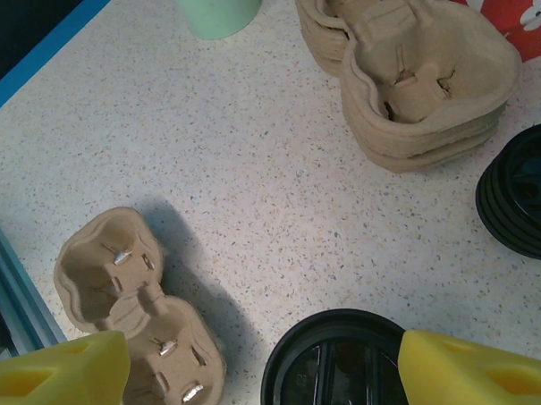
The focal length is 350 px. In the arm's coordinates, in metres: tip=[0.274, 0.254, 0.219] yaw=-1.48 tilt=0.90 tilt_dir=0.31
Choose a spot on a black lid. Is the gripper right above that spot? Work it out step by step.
Black lid: pixel (331, 377)
Spot straight below the gripper: (309, 357)
Error right in the picture ≈ 0.010 m
Error up in the picture ≈ -0.009 m
Picture right, in the arm's axes = (cos(yaw), sin(yaw)) = (cos(-1.48), sin(-1.48)) = (0.091, -0.996)
Picture up, in the arm's axes = (-sin(yaw), cos(yaw)) = (0.996, 0.091)
Move = error right · picture right + error up · picture up = 0.010 · (0.091, -0.996) + (-0.009) · (0.996, 0.091) = (-0.008, -0.011) m
Target = tip + move = (0.274, 0.254) + (-0.008, -0.011) = (0.266, 0.243) m
Distance to move = √((-0.008)² + (-0.011)²) = 0.014 m
Lined up (within 0.02 m)? 0.014 < 0.02, so yes
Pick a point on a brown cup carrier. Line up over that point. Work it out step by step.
Brown cup carrier: pixel (108, 270)
Spot straight below the gripper: (309, 357)
Error right in the picture ≈ -0.221 m
Error up in the picture ≈ 0.090 m
Picture right, in the arm's axes = (cos(yaw), sin(yaw)) = (cos(-1.48), sin(-1.48)) = (0.091, -0.996)
Picture up, in the arm's axes = (-sin(yaw), cos(yaw)) = (0.996, 0.091)
Move = error right · picture right + error up · picture up = -0.221 · (0.091, -0.996) + 0.090 · (0.996, 0.091) = (0.070, 0.228) m
Target = tip + move = (0.274, 0.254) + (0.070, 0.228) = (0.344, 0.482) m
Distance to move = √(0.070² + 0.228²) = 0.239 m
Lined up already (within 0.02 m)? 0.239 ≥ 0.02, so no
